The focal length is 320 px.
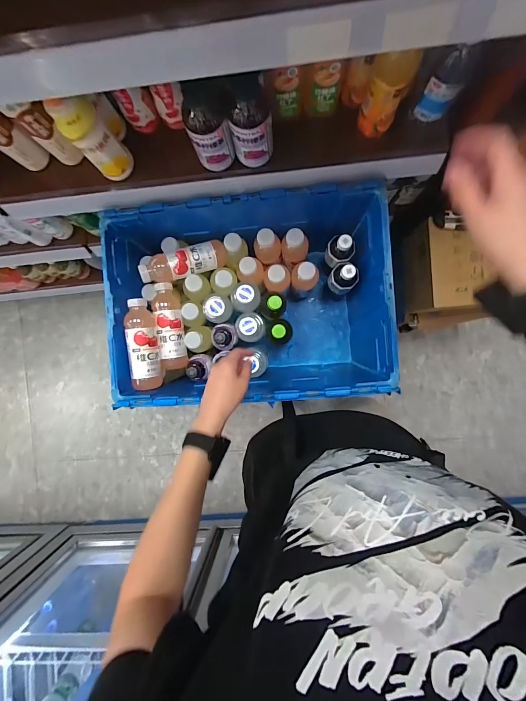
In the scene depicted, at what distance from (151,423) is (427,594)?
1.362 metres

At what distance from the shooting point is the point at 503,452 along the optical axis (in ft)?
4.242

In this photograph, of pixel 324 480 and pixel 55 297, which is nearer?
pixel 324 480

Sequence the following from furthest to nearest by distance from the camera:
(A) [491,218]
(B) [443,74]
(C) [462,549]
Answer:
(B) [443,74], (A) [491,218], (C) [462,549]

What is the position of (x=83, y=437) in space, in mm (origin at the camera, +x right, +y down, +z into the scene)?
(-843, 410, 1502)

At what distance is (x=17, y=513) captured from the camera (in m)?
1.501

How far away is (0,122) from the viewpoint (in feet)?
1.772

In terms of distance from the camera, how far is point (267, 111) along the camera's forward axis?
501mm

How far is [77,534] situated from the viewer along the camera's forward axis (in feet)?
4.357

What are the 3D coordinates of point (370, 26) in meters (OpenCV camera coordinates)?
(0.109, -0.329, 0.325)

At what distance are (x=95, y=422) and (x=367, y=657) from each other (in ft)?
5.105

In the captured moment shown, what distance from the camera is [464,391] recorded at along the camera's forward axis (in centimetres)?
131.2

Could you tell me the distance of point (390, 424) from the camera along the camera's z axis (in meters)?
0.589

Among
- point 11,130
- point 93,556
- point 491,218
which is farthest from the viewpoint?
point 93,556

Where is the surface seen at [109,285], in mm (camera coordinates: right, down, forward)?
(-327, -139, 682)

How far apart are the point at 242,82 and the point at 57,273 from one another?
1069 mm

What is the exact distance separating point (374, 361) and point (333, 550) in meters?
0.497

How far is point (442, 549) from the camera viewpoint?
0.269 metres

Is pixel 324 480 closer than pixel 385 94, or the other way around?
pixel 324 480

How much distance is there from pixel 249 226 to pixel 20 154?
456mm

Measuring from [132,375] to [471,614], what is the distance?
2.169 ft

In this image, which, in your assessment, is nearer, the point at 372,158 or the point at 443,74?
the point at 443,74

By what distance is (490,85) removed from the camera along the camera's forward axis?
516 millimetres
